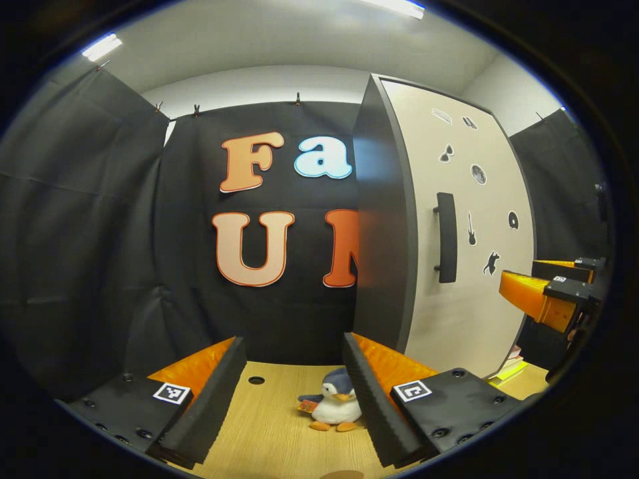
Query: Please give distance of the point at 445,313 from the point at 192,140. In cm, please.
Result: Approximately 124.5cm.
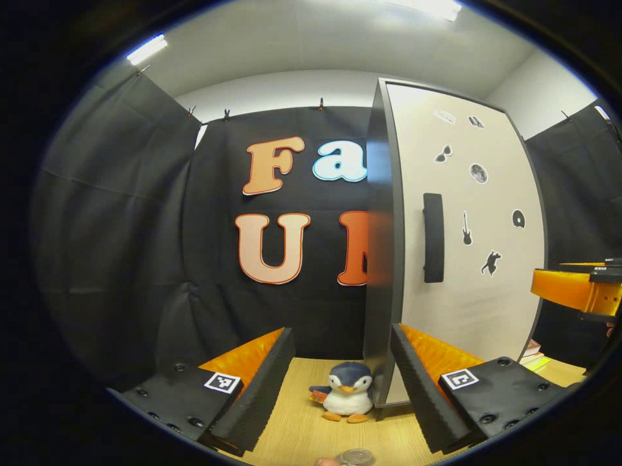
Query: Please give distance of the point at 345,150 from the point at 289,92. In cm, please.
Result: Approximately 53.2cm.
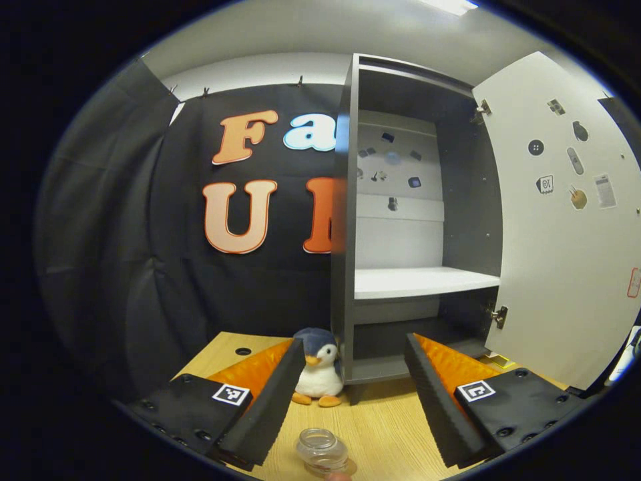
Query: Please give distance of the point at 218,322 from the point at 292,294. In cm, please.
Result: Approximately 38.2cm.
